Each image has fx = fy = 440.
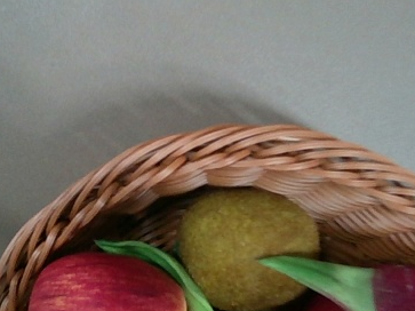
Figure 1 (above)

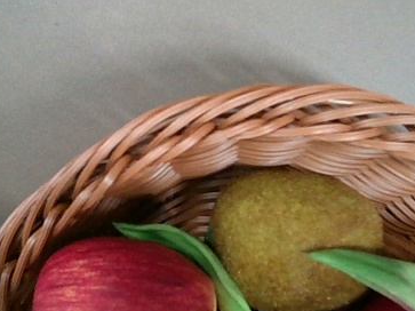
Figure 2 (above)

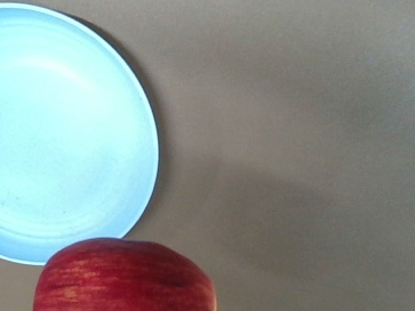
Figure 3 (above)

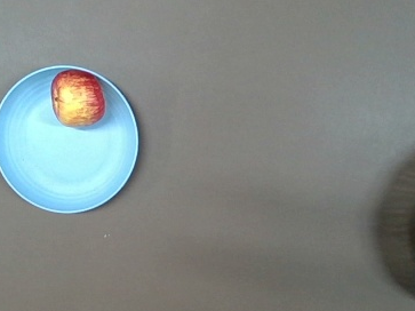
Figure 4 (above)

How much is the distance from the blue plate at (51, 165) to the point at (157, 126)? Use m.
0.158
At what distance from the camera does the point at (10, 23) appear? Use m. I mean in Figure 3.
0.294
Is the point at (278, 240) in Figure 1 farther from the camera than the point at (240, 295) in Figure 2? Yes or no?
yes
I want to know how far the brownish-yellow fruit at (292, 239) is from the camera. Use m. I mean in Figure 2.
0.158
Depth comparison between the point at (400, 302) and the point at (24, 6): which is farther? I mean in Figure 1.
point at (24, 6)
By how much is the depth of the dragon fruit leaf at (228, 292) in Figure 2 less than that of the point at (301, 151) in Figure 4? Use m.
0.482
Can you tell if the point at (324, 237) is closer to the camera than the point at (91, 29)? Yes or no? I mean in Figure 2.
yes
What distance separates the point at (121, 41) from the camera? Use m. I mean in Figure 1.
0.228
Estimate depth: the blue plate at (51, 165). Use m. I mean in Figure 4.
0.603
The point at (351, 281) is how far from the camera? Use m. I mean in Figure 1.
0.190
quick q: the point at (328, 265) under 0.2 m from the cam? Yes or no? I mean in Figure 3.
no
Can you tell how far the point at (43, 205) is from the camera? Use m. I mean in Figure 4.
0.588
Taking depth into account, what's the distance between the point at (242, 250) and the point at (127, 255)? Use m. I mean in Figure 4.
0.167
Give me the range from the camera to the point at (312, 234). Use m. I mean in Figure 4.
0.652
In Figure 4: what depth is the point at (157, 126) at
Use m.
0.619
